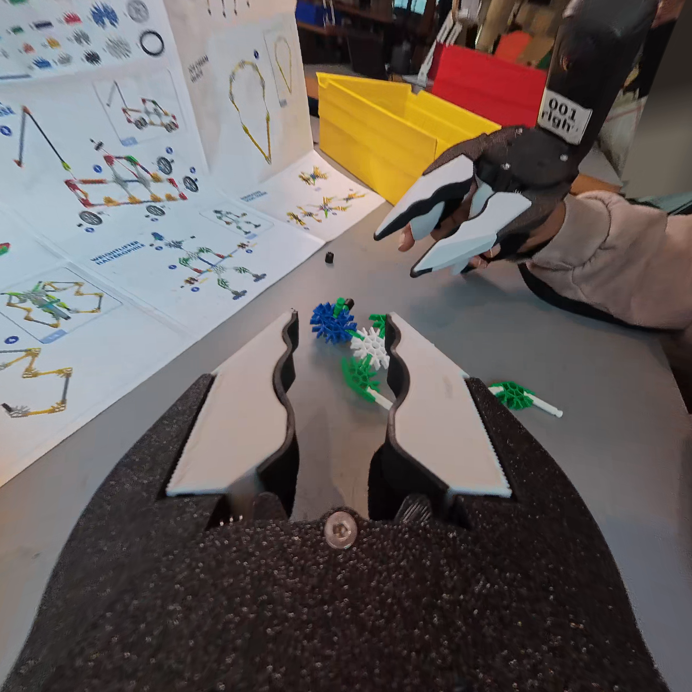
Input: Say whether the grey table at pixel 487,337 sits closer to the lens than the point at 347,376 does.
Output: No.
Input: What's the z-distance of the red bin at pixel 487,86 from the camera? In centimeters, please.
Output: 59.8cm.
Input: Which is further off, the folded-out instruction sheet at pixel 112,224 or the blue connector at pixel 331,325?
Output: The folded-out instruction sheet.
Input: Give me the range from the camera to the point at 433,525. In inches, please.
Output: 2.1in.
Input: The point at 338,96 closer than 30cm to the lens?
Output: No.
